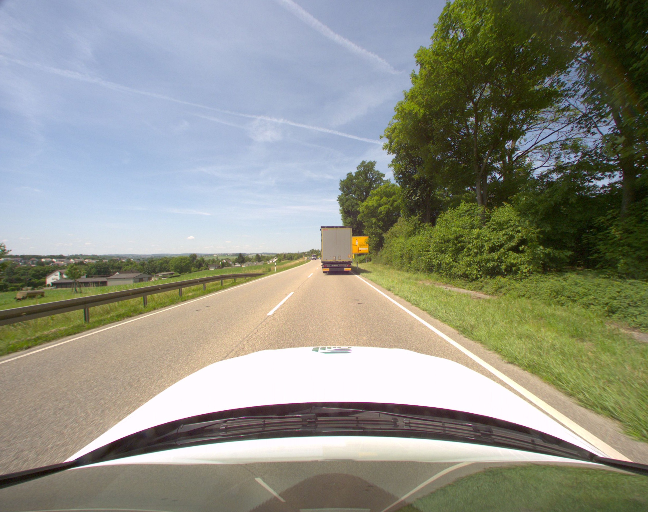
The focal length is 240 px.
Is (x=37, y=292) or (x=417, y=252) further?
(x=37, y=292)

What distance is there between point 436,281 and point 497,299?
6238mm

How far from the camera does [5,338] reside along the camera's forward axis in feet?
20.4

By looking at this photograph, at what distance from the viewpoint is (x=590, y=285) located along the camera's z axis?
6.20m

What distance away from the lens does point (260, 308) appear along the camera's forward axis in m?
7.32

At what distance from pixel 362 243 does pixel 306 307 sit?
3743 centimetres

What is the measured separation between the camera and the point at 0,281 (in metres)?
15.6

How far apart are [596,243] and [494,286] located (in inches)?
113

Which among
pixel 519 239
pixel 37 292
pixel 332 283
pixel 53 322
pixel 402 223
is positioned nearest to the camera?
pixel 53 322

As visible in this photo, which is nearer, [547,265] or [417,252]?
[547,265]

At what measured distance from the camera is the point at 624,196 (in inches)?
383

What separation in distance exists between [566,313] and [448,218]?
8.40m

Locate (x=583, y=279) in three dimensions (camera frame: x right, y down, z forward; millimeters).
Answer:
(6865, 666, 6522)

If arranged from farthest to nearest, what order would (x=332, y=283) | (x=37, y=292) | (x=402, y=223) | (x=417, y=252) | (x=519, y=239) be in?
(x=37, y=292) → (x=402, y=223) → (x=417, y=252) → (x=332, y=283) → (x=519, y=239)

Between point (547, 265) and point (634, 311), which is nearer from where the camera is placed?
point (634, 311)

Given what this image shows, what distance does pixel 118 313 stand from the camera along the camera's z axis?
27.2 feet

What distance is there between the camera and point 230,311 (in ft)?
23.9

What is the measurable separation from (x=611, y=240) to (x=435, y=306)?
493 centimetres

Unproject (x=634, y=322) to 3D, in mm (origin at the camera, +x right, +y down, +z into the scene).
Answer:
(6120, 1330, 4845)

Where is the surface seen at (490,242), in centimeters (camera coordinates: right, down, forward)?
(668, -48, 998)

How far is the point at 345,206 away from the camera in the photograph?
4716 centimetres

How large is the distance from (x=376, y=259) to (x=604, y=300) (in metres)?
30.0

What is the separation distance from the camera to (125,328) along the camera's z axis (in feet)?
19.6
